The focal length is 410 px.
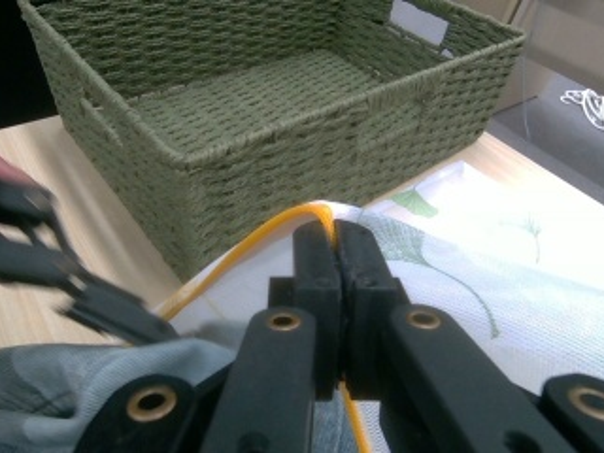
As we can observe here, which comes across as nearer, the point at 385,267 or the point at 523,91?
the point at 385,267

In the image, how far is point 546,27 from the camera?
139.2cm

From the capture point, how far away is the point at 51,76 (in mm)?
350

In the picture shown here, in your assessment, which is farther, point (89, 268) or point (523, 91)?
point (523, 91)

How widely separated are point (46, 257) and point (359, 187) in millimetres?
265

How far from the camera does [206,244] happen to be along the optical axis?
0.848ft

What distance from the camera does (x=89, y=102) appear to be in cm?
30.5

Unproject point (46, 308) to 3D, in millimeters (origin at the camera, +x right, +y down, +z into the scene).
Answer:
(-173, 56, 272)

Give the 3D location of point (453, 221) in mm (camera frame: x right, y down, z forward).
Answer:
(138, -4, 377)

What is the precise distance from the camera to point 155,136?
0.709ft

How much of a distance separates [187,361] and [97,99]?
0.719ft

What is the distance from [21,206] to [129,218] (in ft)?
0.707

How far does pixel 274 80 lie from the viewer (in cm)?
50.3

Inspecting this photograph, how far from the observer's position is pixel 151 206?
11.02 inches

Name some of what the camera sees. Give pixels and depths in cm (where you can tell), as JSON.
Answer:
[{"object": "basket", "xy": [270, 104], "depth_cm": 46.5}, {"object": "denim", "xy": [34, 397]}]

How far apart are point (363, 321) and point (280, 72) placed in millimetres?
487

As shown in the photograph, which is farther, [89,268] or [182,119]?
[182,119]

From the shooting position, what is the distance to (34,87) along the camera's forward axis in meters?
0.673
